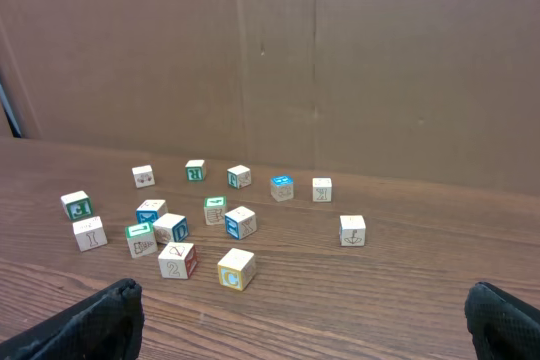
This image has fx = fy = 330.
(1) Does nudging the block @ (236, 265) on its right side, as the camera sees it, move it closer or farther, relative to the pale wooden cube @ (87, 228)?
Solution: closer
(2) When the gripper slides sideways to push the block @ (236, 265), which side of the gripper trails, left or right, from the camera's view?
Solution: right
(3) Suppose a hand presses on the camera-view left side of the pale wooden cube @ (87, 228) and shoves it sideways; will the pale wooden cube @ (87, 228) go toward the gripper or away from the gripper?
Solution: toward the gripper
